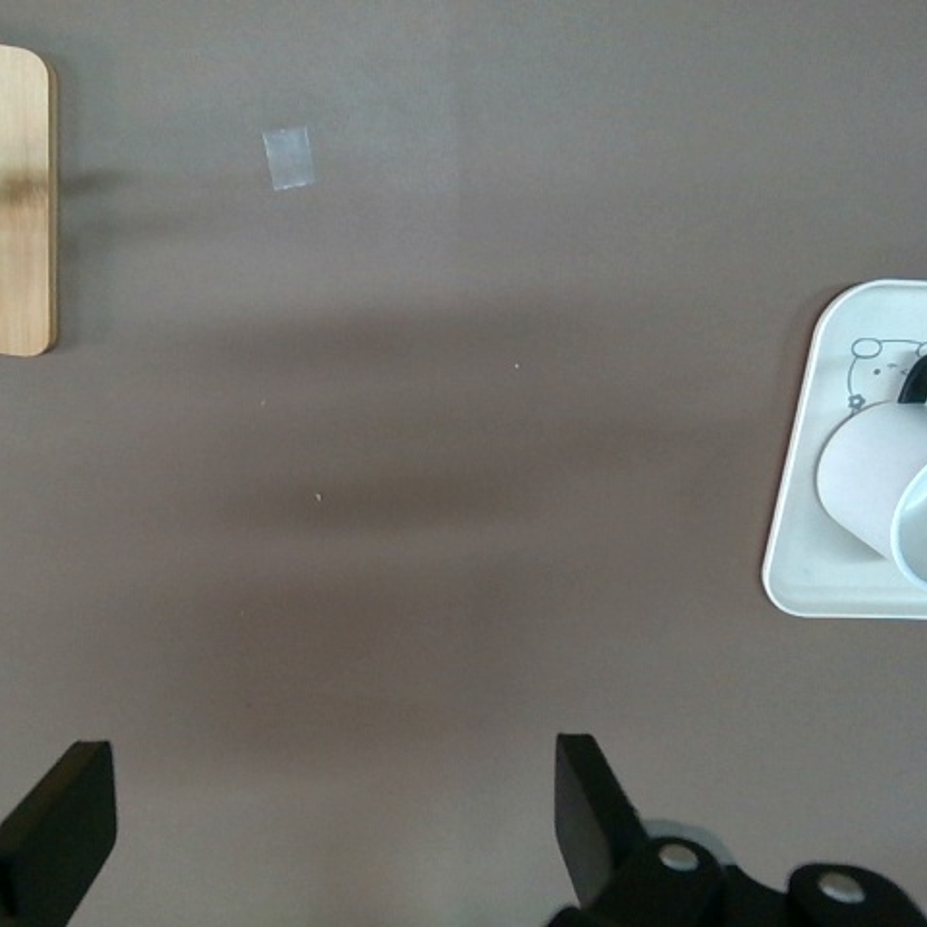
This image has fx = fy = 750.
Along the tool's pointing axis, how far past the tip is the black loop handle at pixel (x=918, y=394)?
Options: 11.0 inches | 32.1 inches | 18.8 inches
11.0 inches
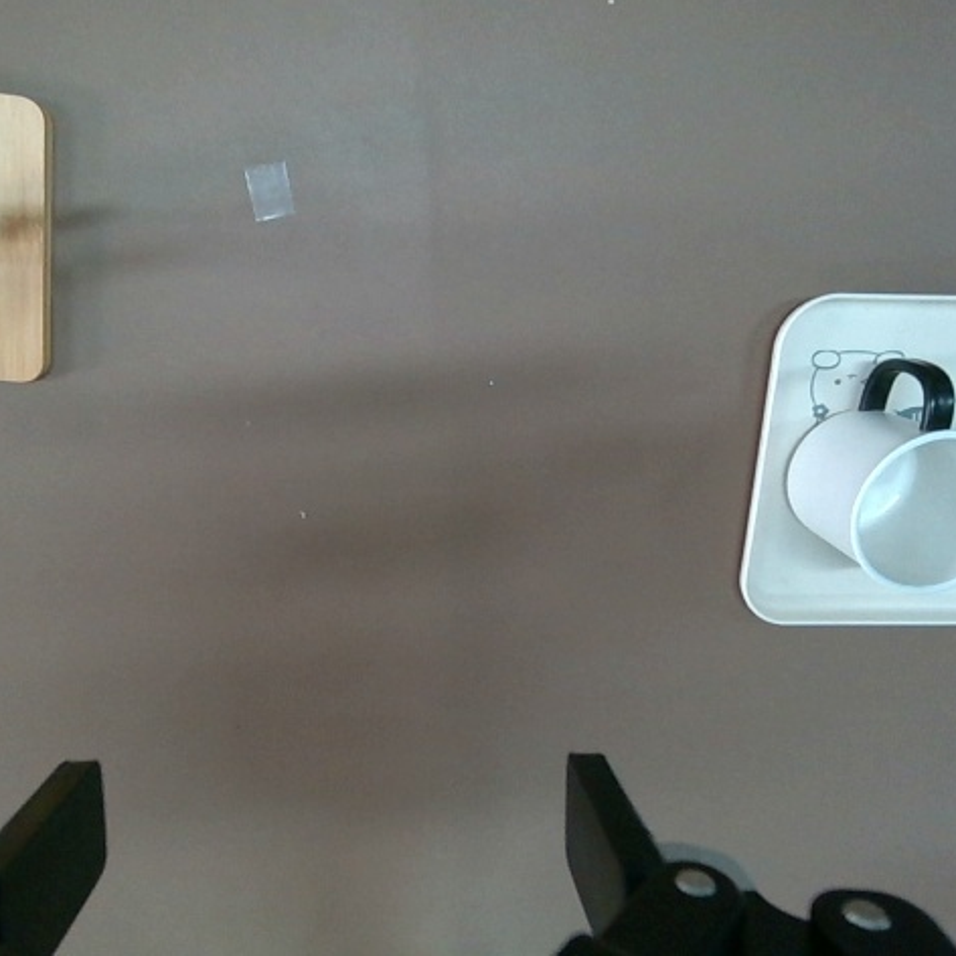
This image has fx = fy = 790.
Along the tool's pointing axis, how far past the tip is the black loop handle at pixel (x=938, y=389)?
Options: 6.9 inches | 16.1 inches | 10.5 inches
10.5 inches
